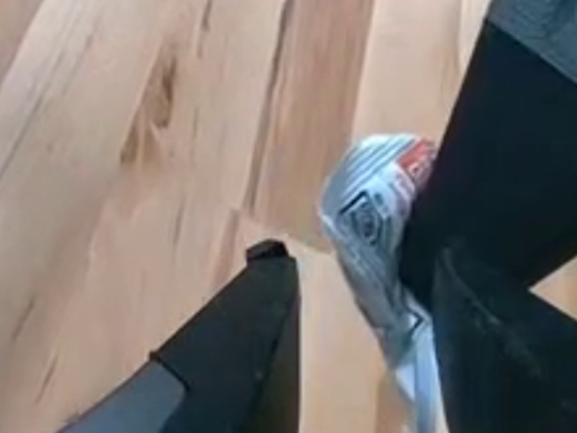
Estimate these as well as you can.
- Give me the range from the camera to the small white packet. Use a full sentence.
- From where the picture was taken, the small white packet is about 12.0cm away.
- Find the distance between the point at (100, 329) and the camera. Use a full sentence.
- The point at (100, 329) sits 26.0cm from the camera.
